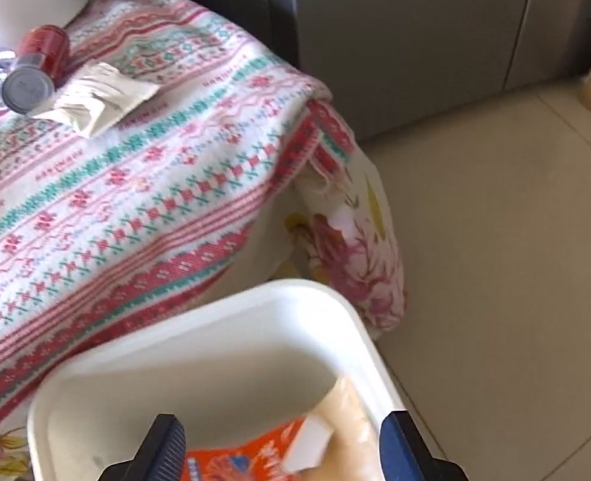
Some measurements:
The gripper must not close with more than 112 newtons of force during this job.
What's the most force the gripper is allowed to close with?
The gripper may close with at most 112 newtons.
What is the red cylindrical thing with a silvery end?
A can lying on its side
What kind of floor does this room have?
The floor is covered in beige tiles.
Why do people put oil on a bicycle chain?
Oil reduces friction and wear and helps keep the chain from rusting.
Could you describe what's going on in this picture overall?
A gripper with two dark fingers is held over an open white bin that has orange and tan packaging inside. Beside it is a surface draped with a patterned cloth, where a red can and a crumpled wrapper lie. A tiled floor and dark grey panels can be seen beyond.
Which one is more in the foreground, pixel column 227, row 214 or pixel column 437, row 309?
pixel column 227, row 214
